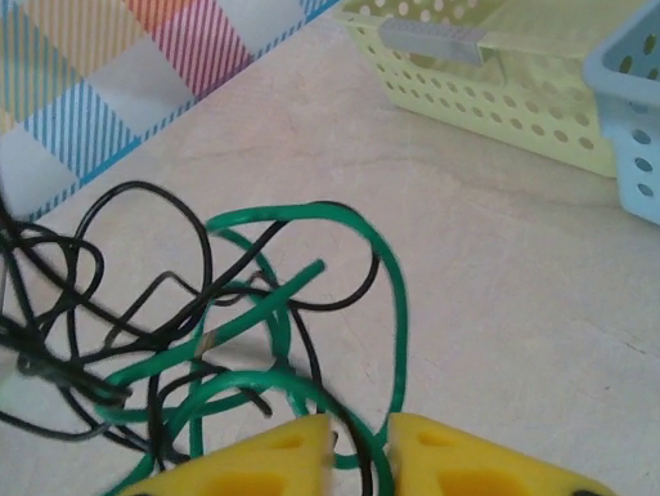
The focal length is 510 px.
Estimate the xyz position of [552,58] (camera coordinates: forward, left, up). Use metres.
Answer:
(0.204, -0.092, 0.078)

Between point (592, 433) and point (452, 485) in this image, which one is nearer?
point (452, 485)

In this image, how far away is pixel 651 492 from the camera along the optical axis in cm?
16.3

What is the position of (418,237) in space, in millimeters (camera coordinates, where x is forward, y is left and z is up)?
(287, -51, 6)

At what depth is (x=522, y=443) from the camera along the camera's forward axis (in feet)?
0.63

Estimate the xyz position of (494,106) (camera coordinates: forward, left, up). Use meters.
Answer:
(0.278, -0.092, 0.079)

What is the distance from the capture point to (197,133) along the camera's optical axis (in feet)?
1.72

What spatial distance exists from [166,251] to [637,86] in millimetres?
338

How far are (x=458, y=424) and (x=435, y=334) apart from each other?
4.6 centimetres

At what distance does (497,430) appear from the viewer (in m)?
0.20

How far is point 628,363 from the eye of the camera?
7.54 inches

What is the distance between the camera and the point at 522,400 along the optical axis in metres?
0.20

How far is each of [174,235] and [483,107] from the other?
258 mm

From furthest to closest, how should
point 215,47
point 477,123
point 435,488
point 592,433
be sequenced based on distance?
1. point 215,47
2. point 477,123
3. point 592,433
4. point 435,488

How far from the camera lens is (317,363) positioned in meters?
0.26

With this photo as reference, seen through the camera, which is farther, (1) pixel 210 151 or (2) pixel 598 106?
(1) pixel 210 151

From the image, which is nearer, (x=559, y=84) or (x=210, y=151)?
(x=559, y=84)

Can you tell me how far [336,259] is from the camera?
1.008ft

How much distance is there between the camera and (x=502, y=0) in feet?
1.33

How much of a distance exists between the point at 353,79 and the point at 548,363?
1.046ft

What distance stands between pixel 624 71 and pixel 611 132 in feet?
0.08

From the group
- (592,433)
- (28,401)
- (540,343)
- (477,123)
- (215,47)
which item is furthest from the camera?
(215,47)

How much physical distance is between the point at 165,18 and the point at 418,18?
337 mm
